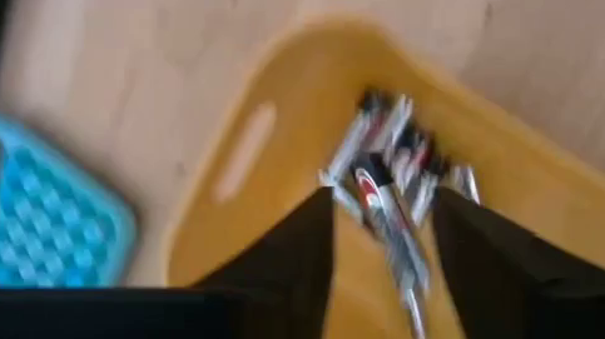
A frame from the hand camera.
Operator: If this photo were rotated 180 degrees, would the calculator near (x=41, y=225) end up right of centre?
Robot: yes
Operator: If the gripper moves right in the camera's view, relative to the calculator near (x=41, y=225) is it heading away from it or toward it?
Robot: away from it
